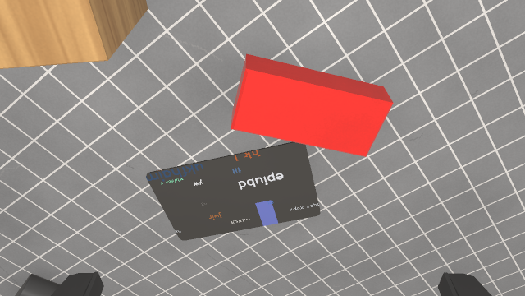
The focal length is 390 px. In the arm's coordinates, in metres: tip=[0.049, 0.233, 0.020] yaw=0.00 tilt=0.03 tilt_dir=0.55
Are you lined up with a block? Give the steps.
Block: at (308, 106)
Spot straight below the gripper: (263, 118)
Offset right in the picture ≈ 0.018 m
Offset up in the picture ≈ 0.017 m
Picture right, in the arm's axes = (cos(yaw), sin(yaw)) = (cos(0.00), sin(0.00)) = (1.000, 0.000)
Picture up, in the arm's axes = (-sin(yaw), cos(yaw)) = (0.000, 1.000)
Move = offset right × picture right + offset up × picture up = 0.018 × (1.000, 0.000) + 0.017 × (0.000, 1.000) = (0.018, 0.017) m
New position = tip + move = (0.049, 0.233) + (0.018, 0.017) = (0.067, 0.250) m
Length of the move = √(0.018² + 0.017²) = 0.025 m
Lined up (within 0.02 m)? 0.025 ≥ 0.02, so no
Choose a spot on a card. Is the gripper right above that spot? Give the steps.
Card: at (237, 191)
Spot straight below the gripper: (263, 118)
Offset right in the picture ≈ -0.015 m
Offset up in the picture ≈ -0.045 m
Picture right, in the arm's axes = (cos(yaw), sin(yaw)) = (cos(0.00), sin(0.00)) = (1.000, 0.000)
Picture up, in the arm's axes = (-sin(yaw), cos(yaw)) = (0.000, 1.000)
Move = offset right × picture right + offset up × picture up = -0.015 × (1.000, 0.000) + (-0.045) × (0.000, 1.000) = (-0.015, -0.045) m
New position = tip + move = (0.049, 0.233) + (-0.015, -0.045) = (0.034, 0.188) m
Length of the move = √((-0.015)² + (-0.045)²) = 0.047 m
Lined up (within 0.02 m)? 0.047 ≥ 0.02, so no
